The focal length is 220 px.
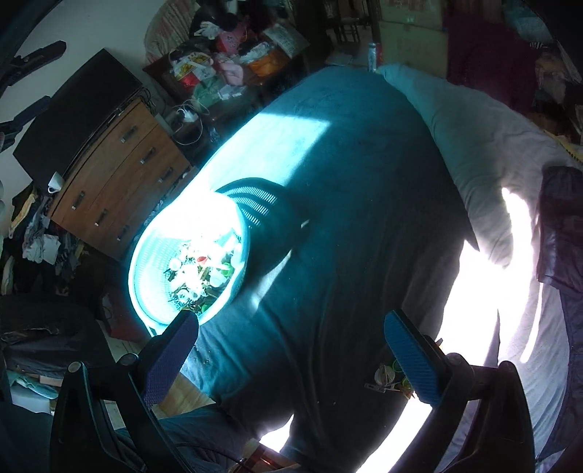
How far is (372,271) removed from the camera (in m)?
0.463

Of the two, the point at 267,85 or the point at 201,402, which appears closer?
the point at 201,402

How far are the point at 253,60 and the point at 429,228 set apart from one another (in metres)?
1.547

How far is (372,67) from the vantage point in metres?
1.195

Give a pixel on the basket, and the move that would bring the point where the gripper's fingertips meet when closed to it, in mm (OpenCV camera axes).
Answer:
(153, 255), offset (-391, -10, 423)

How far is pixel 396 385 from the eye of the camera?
348 mm

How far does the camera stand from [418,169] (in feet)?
1.748

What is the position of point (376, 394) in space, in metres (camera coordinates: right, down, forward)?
(0.175, 0.301, 0.355)

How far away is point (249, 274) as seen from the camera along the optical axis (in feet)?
1.764

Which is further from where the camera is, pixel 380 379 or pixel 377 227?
pixel 377 227

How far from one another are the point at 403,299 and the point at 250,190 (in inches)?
20.19

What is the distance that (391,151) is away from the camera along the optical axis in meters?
0.582

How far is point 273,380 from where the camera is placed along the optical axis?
16.23 inches

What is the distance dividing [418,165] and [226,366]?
0.730 m

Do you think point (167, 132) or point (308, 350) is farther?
point (167, 132)

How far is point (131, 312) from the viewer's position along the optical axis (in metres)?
1.065

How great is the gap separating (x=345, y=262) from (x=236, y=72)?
1.522 m

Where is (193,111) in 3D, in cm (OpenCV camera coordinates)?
(-62.3, -86.4, 115.0)
